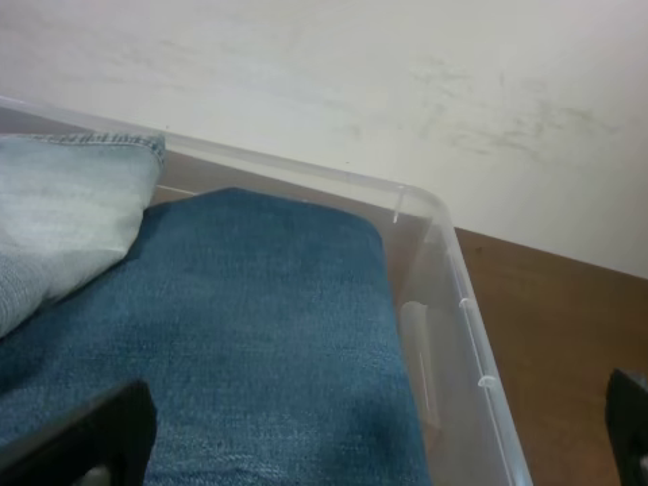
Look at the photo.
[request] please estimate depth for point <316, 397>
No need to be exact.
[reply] around 16 centimetres
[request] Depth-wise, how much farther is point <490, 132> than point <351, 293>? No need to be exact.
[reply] around 34 centimetres
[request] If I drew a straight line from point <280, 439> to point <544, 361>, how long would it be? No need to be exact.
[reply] around 34 centimetres
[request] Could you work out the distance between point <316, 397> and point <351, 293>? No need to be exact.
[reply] around 7 centimetres
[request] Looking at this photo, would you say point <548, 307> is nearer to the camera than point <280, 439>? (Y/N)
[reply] N
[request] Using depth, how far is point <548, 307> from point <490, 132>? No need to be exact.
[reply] around 24 centimetres
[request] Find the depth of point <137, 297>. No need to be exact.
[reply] around 20 centimetres
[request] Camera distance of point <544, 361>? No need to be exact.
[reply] around 39 centimetres
